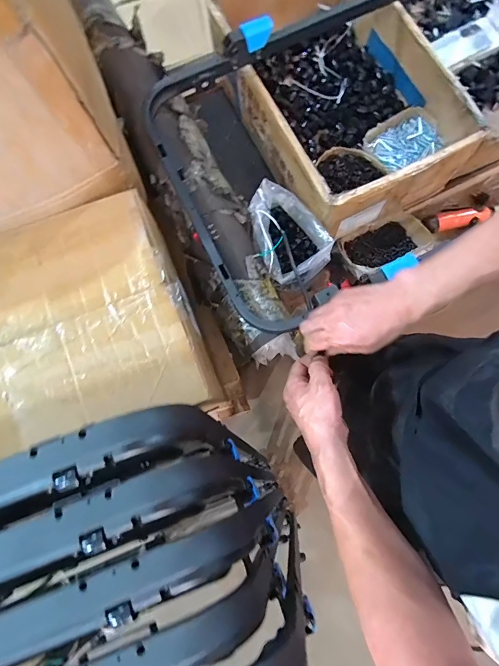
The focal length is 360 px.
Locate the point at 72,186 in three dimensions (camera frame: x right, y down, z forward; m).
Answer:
(-0.248, -0.207, 0.517)

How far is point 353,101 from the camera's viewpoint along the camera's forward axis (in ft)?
2.688

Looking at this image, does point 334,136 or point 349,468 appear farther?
point 334,136

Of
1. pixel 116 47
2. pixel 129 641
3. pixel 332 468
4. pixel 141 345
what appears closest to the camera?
pixel 129 641

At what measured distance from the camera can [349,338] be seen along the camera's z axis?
0.448 m

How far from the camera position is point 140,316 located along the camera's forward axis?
19.69 inches

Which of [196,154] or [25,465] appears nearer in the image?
[25,465]

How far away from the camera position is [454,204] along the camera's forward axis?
2.709ft

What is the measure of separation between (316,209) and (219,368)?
1.182ft

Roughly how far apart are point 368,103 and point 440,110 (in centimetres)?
17.0

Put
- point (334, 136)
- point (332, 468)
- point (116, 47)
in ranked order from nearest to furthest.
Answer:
point (332, 468)
point (116, 47)
point (334, 136)

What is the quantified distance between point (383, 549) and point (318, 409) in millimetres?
162

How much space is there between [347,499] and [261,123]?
0.686 meters

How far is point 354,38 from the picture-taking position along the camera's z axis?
84.5 cm

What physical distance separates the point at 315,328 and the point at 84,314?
0.317m

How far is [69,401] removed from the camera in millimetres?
485

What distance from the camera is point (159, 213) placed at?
65.5 centimetres

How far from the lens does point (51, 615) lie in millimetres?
339

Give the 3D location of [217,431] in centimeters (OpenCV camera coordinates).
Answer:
(-4.5, 14.2, 52.7)

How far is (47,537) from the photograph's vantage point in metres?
0.353

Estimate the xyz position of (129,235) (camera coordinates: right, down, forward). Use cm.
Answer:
(-17.3, -14.1, 53.1)

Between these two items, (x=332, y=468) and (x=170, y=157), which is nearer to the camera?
(x=332, y=468)

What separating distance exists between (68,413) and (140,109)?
512 millimetres
